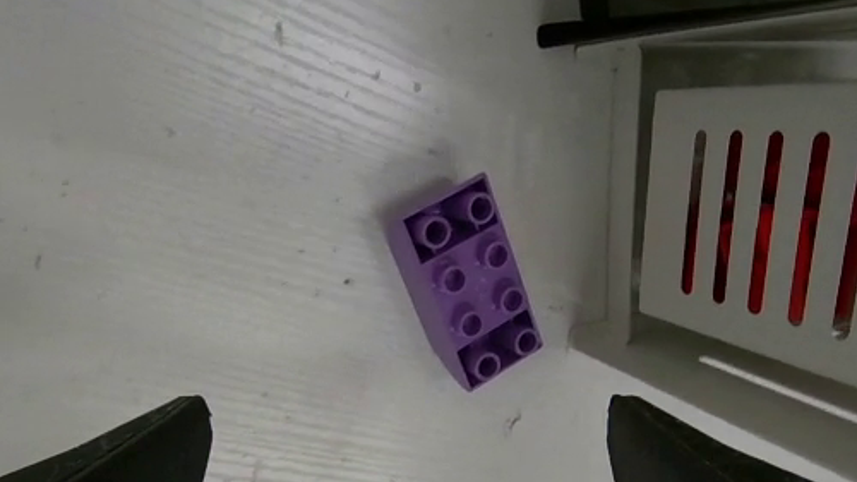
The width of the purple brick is 34 mm.
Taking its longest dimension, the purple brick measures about 63 mm.
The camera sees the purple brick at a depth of 205 mm.
